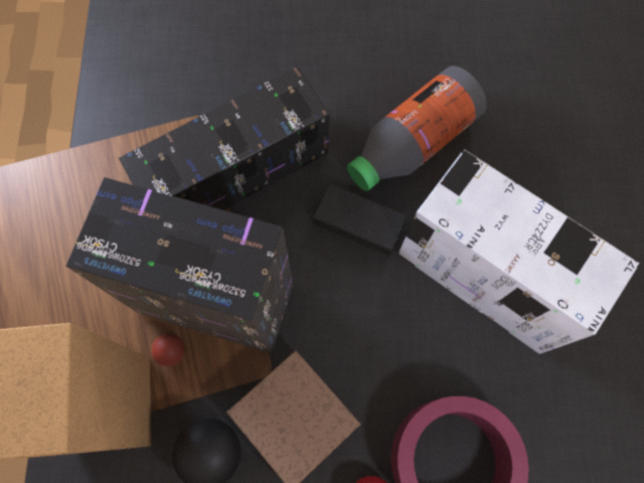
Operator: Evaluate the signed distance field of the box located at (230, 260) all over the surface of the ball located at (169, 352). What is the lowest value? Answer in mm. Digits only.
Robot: 10
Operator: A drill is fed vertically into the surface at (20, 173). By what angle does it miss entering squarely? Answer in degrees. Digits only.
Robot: 0
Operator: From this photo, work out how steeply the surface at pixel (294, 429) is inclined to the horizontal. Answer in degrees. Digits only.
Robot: 0
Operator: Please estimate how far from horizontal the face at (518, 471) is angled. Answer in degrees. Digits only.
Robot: 0
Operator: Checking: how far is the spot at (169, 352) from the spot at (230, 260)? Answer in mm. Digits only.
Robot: 163
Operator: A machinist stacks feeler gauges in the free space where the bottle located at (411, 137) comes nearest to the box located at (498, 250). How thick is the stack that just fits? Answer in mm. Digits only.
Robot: 33
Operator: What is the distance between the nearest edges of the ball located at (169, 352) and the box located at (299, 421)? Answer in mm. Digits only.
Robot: 63
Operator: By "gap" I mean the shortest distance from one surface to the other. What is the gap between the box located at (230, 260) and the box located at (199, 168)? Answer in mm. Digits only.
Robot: 9
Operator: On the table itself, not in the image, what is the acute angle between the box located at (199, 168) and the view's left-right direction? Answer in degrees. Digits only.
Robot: 31
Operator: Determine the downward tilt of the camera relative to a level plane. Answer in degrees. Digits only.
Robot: 73
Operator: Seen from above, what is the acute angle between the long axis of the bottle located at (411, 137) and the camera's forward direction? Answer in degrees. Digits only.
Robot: 49
